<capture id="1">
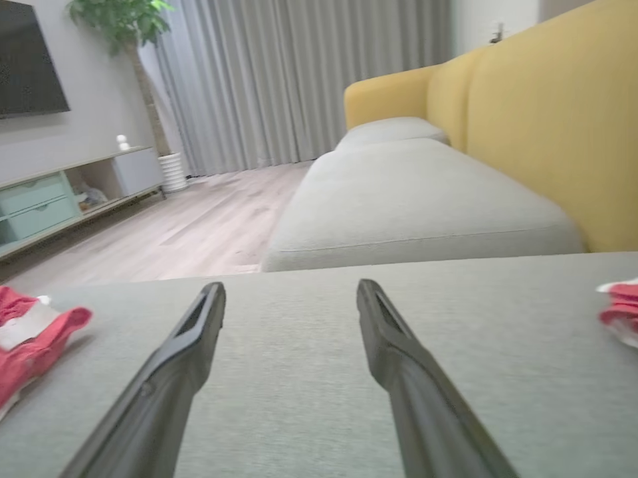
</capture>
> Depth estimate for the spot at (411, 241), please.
Its depth is about 0.58 meters.
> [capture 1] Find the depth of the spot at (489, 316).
Roughly 0.29 meters.
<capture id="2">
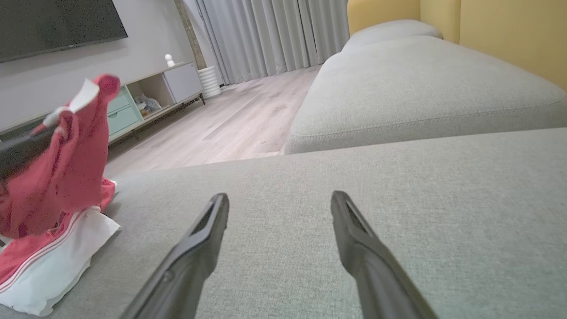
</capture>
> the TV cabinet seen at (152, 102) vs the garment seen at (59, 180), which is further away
The TV cabinet.
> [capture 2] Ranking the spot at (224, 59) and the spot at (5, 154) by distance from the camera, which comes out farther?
The spot at (224, 59), it's more distant.
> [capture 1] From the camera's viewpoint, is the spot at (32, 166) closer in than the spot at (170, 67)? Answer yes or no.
yes
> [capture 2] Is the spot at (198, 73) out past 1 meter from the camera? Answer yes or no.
yes
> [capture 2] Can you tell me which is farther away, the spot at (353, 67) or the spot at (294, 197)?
That would be the spot at (353, 67).
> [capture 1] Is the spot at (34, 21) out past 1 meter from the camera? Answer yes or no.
yes
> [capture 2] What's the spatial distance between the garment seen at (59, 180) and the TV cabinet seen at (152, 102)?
I'd say 2.63 meters.
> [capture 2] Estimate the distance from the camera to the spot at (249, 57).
It's about 3.69 meters away.
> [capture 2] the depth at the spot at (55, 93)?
Its depth is about 1.91 meters.
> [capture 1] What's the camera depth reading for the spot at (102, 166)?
I'd estimate 2.42 meters.
